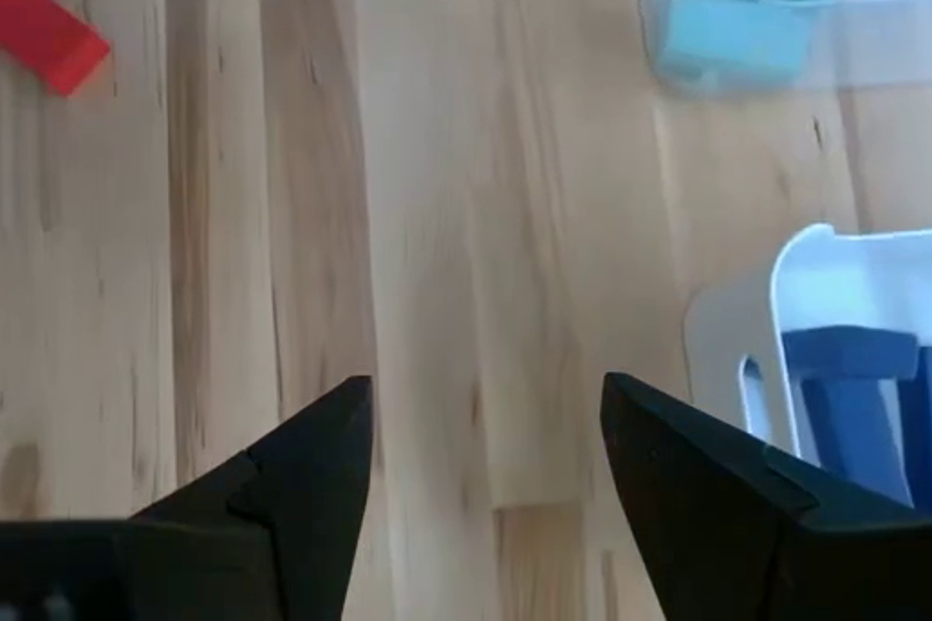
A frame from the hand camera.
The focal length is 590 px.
Prompt: After rotating the image 360 degrees, does the red block at <4, 6> appear to the left of the teal block at <736, 42>?
Response: yes

Prompt: Which way would a fan aimed from the teal block at <736, 42> at the red block at <4, 6> push the air, left or right as seen by the camera?
Response: left

